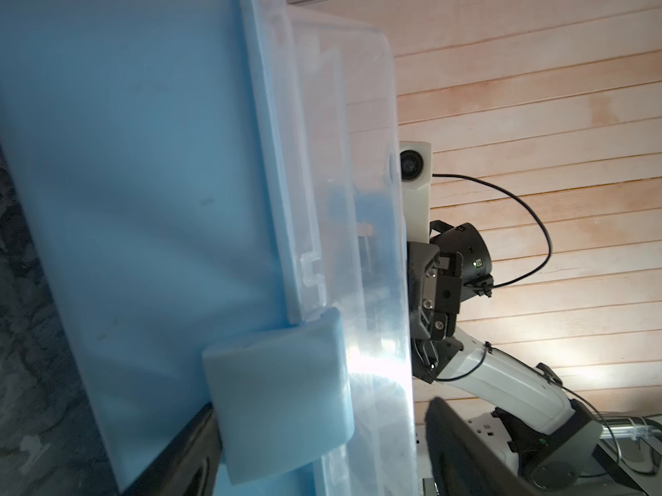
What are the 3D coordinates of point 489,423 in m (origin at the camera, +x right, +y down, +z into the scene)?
(0.230, 0.239, 0.402)

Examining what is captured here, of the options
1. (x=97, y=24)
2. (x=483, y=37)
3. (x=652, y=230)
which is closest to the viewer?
(x=97, y=24)

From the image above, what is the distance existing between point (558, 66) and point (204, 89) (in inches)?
32.35

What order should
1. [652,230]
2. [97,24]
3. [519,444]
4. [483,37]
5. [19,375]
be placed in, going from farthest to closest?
[652,230] → [483,37] → [519,444] → [19,375] → [97,24]

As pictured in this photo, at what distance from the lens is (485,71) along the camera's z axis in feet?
2.040

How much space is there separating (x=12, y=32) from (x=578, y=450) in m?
0.550

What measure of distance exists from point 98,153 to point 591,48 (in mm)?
898

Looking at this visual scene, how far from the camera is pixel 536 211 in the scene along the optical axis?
0.678 metres

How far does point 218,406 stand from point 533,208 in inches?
31.38

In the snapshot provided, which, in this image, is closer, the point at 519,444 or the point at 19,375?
the point at 19,375

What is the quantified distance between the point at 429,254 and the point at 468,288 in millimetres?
117

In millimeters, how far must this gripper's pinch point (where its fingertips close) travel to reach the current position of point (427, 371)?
253

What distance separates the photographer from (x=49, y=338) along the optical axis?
5.00 inches

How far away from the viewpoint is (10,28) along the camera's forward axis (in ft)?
0.220

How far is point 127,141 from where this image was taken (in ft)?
0.250

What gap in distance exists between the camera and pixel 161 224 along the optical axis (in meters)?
0.083

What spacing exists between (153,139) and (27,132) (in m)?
0.030

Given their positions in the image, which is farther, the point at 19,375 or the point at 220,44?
the point at 19,375

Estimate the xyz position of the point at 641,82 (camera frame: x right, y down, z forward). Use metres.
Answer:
(0.669, -0.334, 0.628)

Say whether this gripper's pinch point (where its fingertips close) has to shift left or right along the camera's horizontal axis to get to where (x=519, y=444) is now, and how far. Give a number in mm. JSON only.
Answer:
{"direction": "right", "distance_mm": 252}

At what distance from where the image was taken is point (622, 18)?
605 mm

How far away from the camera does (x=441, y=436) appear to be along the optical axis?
0.081 metres

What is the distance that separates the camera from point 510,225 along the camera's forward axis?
2.252 ft

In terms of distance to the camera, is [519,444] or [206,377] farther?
[519,444]

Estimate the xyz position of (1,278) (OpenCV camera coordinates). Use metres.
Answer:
(-0.139, 0.012, 0.113)

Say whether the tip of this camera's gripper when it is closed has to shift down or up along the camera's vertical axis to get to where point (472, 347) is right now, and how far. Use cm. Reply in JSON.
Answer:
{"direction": "down", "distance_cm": 5.7}

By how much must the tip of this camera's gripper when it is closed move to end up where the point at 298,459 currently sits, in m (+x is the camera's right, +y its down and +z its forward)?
(-0.008, 0.016, 0.003)
